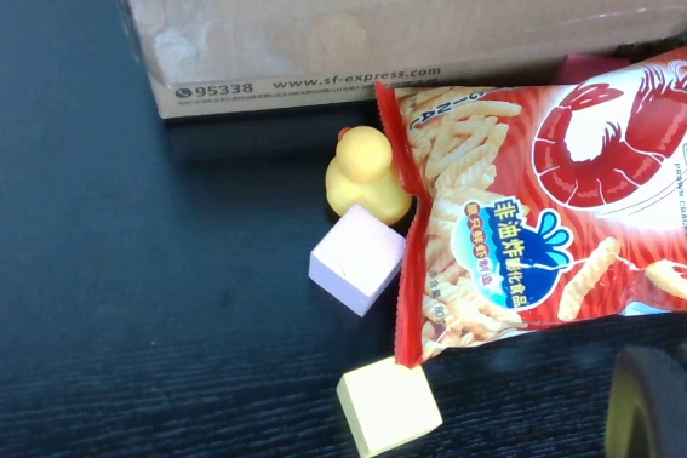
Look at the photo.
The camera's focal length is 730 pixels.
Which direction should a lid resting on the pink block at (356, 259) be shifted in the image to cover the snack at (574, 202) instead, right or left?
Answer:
right
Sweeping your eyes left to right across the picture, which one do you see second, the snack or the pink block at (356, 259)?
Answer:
the snack
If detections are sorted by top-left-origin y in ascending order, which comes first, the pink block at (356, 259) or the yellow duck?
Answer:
the yellow duck
